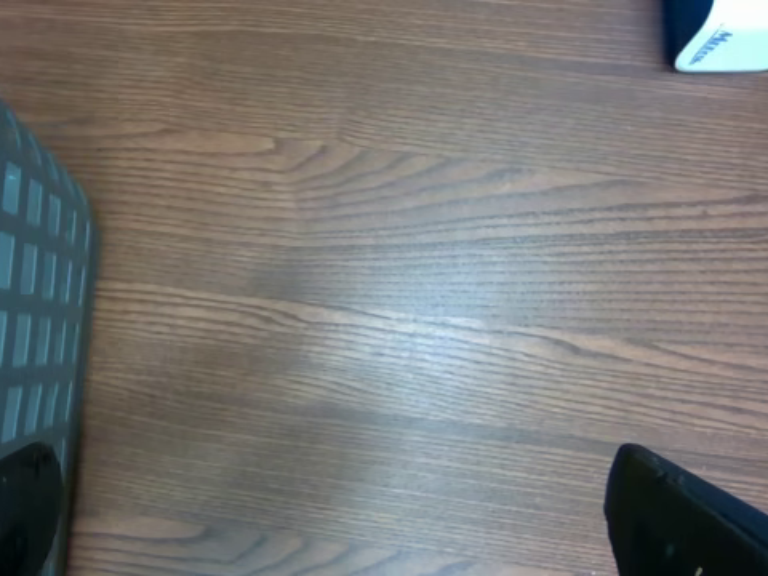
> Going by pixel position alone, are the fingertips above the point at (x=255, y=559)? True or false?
True
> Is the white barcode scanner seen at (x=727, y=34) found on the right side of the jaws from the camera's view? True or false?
True
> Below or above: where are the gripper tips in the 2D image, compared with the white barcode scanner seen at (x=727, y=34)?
Below
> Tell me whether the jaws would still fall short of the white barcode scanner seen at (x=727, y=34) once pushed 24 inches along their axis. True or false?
False
